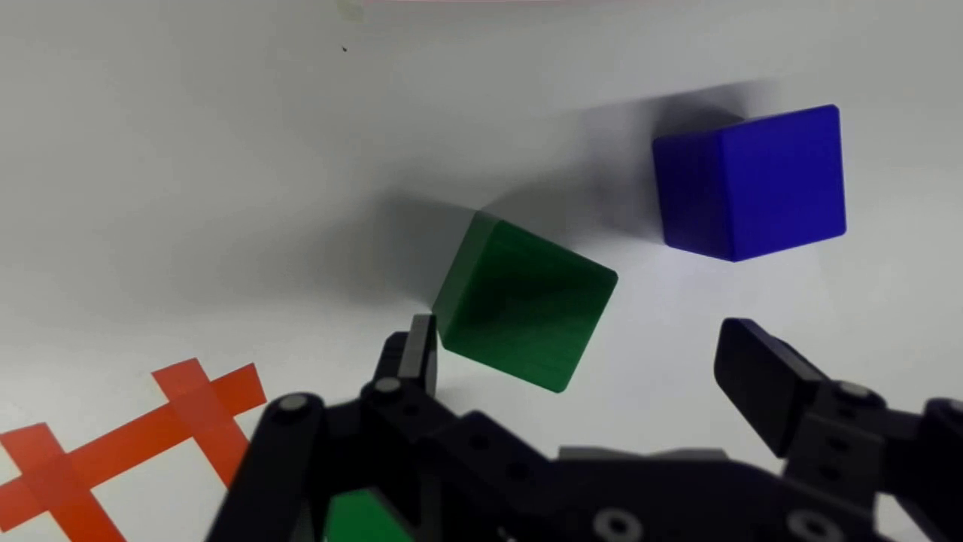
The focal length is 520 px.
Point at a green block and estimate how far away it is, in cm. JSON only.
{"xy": [527, 292], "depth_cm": 17.9}
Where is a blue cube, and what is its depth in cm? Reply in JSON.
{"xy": [750, 174], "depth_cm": 18.7}
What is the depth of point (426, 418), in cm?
10.4
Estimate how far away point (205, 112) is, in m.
0.198
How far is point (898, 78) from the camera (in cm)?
24.6
